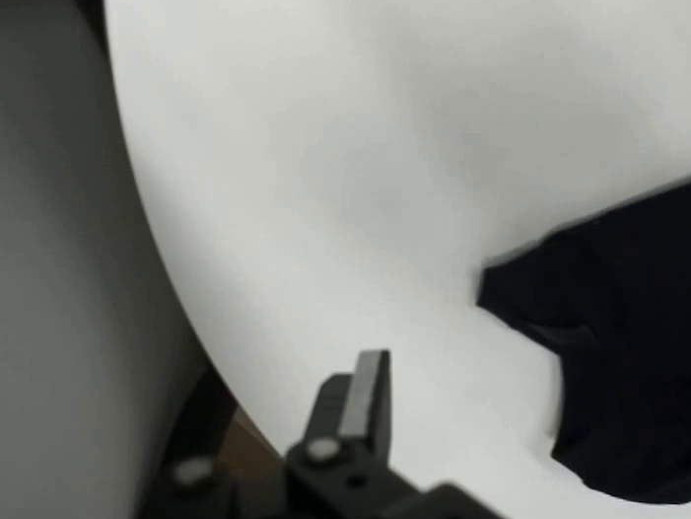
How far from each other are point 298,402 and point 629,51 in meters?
0.29

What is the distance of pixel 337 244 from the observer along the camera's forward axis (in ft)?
1.34

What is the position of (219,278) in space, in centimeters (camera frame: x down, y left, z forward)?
(1.2, 7.1, 43.3)

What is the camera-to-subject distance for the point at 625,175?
0.36 meters

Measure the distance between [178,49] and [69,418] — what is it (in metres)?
0.21

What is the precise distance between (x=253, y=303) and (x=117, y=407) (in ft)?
0.35

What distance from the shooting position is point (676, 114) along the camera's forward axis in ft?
1.12

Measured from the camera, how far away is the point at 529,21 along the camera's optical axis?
1.092ft

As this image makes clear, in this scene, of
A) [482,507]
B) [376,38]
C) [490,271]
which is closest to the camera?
[482,507]

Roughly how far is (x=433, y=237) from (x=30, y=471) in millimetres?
242

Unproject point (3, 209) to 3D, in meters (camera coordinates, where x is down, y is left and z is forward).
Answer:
(-0.024, 0.171, 0.399)

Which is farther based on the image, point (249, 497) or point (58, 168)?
point (58, 168)

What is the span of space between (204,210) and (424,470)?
229 mm

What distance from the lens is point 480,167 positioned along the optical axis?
37.2 cm

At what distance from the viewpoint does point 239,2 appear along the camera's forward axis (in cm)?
35.3

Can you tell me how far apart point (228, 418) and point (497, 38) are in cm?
32.7

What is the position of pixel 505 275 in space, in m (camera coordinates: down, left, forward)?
(0.009, -0.088, 0.392)

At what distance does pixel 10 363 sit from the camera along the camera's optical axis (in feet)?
1.29

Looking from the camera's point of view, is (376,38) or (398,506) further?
(376,38)

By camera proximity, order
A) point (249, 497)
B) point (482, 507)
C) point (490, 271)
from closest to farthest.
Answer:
point (482, 507) < point (249, 497) < point (490, 271)

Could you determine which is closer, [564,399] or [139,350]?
[564,399]

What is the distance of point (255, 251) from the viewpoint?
419 mm

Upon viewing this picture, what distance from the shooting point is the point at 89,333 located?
44.6cm
